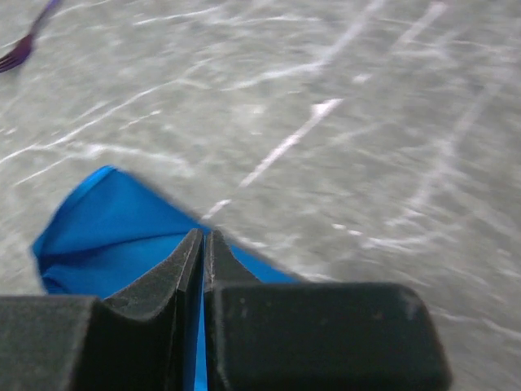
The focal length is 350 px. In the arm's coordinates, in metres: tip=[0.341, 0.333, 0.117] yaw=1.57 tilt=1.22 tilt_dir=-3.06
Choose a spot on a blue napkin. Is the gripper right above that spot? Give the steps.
Blue napkin: at (115, 230)
Going straight down, the gripper lands at: (245, 270)
Gap right in the picture ≈ -0.095 m
Gap up in the picture ≈ 0.030 m
Picture right, in the arm's axes = (cos(yaw), sin(yaw)) = (cos(1.57), sin(1.57)) = (0.001, 1.000)
Picture up, in the arm's axes = (-sin(yaw), cos(yaw)) = (-1.000, 0.001)
Move = gap right × picture right + gap up × picture up = -0.095 × (0.001, 1.000) + 0.030 × (-1.000, 0.001) = (-0.030, -0.095) m
Goal = tip + move = (0.341, 0.333) + (-0.030, -0.095) = (0.311, 0.238) m
Distance to move = √((-0.030)² + (-0.095)²) = 0.100 m
Lined up (within 0.02 m)? 0.100 ≥ 0.02, so no
